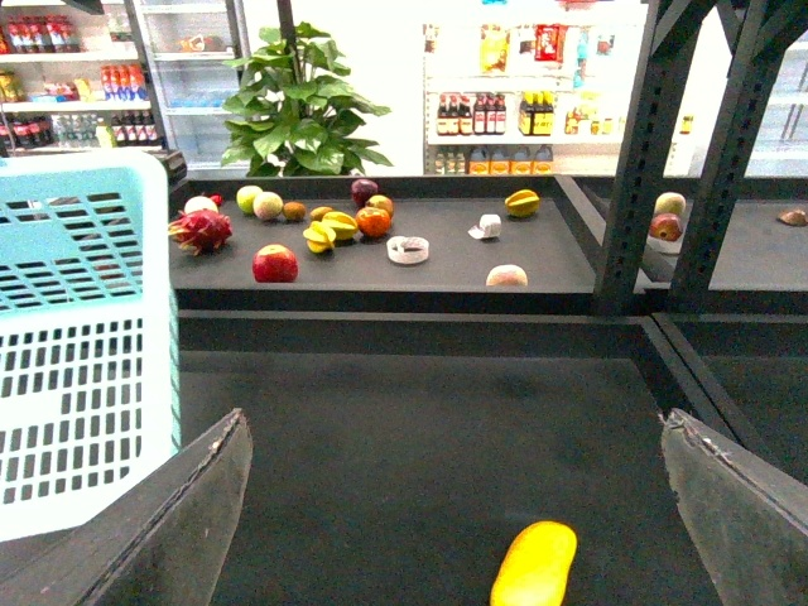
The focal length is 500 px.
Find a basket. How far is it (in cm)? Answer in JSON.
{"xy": [76, 352], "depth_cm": 47.0}
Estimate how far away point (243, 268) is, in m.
1.12
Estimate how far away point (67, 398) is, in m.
0.47
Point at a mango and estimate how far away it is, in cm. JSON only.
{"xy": [534, 566], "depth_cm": 47.7}
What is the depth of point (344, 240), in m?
1.24
